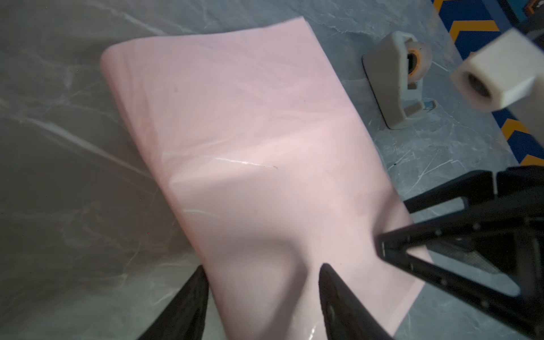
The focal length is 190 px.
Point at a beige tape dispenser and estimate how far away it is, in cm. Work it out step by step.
Position in the image: (394, 79)
Edges: (387, 35), (420, 119)
Size in the image = sqrt((420 - 387)^2 + (119 - 35)^2) = 90 px
True size ≈ 11.5 cm
Depth = focal length * true size / size in the image = 190 * 11.5 / 90 = 24.3 cm
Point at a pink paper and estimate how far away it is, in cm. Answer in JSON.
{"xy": [250, 132], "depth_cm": 11.3}
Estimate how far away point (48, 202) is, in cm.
13.3
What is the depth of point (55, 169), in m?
0.139
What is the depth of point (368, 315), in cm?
6.3
